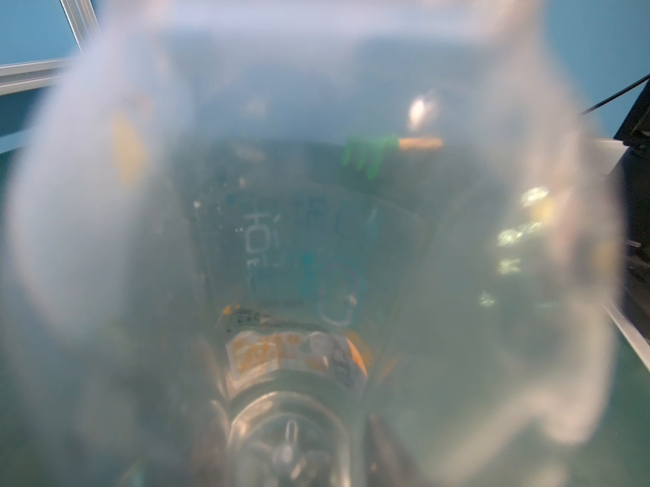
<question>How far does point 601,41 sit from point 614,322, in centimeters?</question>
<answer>41.5 cm</answer>
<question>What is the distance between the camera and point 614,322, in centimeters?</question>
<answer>19.5 cm</answer>
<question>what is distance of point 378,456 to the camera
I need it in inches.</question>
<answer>3.2 in</answer>
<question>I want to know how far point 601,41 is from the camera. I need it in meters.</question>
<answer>0.412 m</answer>
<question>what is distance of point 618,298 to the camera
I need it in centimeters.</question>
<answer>21.2 cm</answer>
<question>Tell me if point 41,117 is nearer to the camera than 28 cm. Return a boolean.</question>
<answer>false</answer>
